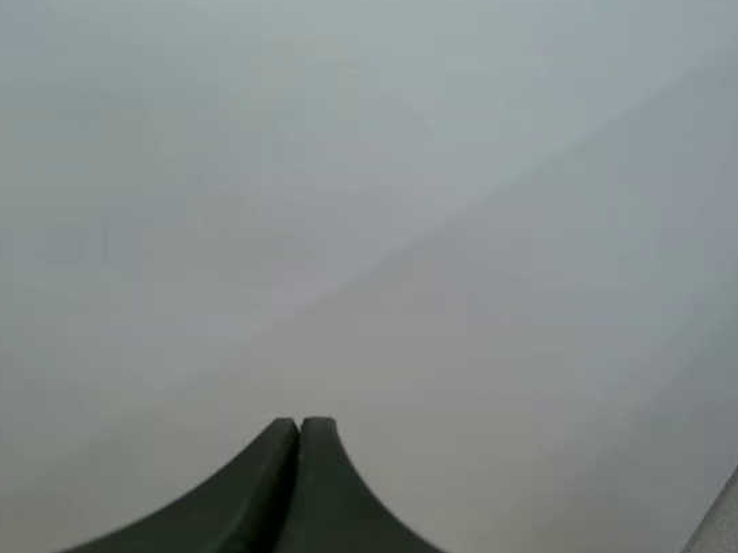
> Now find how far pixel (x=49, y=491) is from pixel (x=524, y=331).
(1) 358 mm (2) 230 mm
(1) 358 mm
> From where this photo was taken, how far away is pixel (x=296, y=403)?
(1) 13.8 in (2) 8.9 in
(1) 13.8 in
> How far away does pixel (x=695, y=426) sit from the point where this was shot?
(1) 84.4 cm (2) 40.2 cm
(2) 40.2 cm
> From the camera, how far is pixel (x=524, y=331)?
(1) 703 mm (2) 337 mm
(2) 337 mm
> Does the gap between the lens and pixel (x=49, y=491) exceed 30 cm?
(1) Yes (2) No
(1) Yes
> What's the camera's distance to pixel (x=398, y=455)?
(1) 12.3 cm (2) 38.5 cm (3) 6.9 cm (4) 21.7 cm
(2) 38.5 cm
